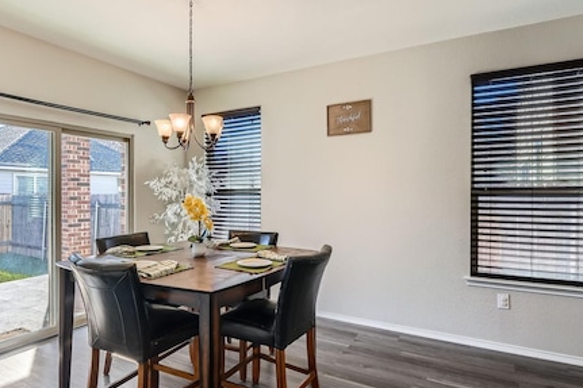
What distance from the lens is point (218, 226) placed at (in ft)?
15.2

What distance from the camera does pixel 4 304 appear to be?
2.94m

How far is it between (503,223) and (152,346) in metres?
2.90

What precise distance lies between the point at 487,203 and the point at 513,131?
61cm

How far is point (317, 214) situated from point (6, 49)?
313cm

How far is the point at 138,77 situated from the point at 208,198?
5.15 feet

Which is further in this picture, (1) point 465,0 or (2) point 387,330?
(2) point 387,330

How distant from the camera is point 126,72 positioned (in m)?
3.95

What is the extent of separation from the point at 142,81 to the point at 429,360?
3.94 meters

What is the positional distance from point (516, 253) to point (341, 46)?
2.32 meters

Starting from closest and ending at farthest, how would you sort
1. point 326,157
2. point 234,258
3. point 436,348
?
point 234,258 → point 436,348 → point 326,157

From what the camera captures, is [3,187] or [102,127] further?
[102,127]

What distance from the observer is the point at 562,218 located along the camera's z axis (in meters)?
3.09

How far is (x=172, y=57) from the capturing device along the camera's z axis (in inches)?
143

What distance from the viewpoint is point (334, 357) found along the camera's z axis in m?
3.00

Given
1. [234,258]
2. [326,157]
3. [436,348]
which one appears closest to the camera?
[234,258]

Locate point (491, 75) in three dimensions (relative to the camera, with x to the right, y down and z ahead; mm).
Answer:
(1628, -977, 3259)

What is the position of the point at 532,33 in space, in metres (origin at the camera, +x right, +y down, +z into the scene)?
(1.88, -1.27, 3.17)

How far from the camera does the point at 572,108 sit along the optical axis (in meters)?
3.06

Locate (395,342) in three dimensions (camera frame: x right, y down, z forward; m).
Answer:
(0.89, 1.30, 3.35)

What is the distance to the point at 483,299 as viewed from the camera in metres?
3.30

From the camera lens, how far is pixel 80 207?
3513mm
